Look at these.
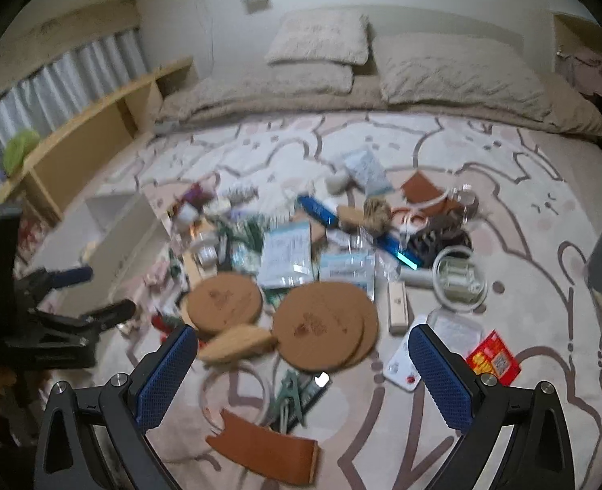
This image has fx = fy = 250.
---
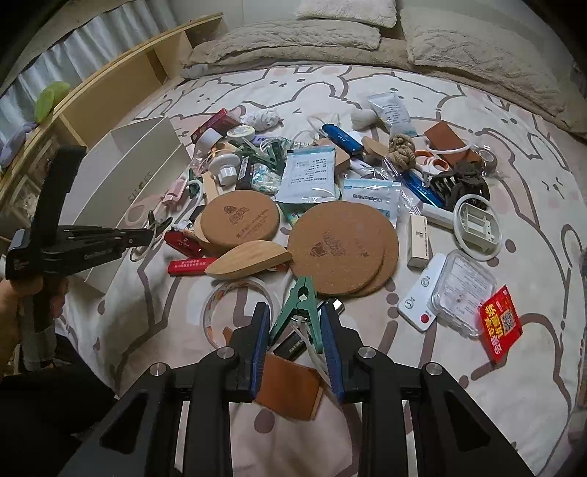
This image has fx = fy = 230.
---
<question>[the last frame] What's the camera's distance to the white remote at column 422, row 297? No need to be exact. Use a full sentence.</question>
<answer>The z-distance from the camera to the white remote at column 422, row 297 is 0.19 metres.</answer>
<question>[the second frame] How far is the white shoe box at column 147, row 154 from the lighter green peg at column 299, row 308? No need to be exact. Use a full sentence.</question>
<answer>Between the white shoe box at column 147, row 154 and the lighter green peg at column 299, row 308, the distance is 0.37 metres.</answer>
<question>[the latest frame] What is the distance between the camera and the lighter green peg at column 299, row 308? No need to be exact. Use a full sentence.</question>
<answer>The distance between the lens and the lighter green peg at column 299, row 308 is 0.12 metres.</answer>
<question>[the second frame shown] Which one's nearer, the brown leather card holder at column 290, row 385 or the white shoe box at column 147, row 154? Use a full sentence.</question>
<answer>Of the brown leather card holder at column 290, row 385 and the white shoe box at column 147, row 154, the lower depth value goes to the brown leather card holder.</answer>
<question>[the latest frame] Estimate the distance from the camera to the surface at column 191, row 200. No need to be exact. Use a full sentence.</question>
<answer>From the look of it, the surface at column 191, row 200 is 0.34 metres from the camera.</answer>
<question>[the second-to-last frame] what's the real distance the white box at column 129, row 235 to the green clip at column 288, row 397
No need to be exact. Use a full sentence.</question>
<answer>As the crow flies, the white box at column 129, row 235 to the green clip at column 288, row 397 is 0.35 metres.</answer>
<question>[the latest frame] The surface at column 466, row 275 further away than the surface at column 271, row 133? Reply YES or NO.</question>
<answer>NO.</answer>
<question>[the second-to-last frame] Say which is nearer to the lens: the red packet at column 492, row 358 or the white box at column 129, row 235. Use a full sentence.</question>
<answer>Of the red packet at column 492, row 358 and the white box at column 129, row 235, the one in front from the camera's view is the red packet.</answer>
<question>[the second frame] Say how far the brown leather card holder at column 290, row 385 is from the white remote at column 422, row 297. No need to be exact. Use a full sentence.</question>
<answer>A straight line from the brown leather card holder at column 290, row 385 to the white remote at column 422, row 297 would be 0.15 metres long.</answer>
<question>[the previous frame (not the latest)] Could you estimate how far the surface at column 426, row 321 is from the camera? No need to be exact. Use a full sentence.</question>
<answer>The surface at column 426, row 321 is at a depth of 0.24 metres.</answer>
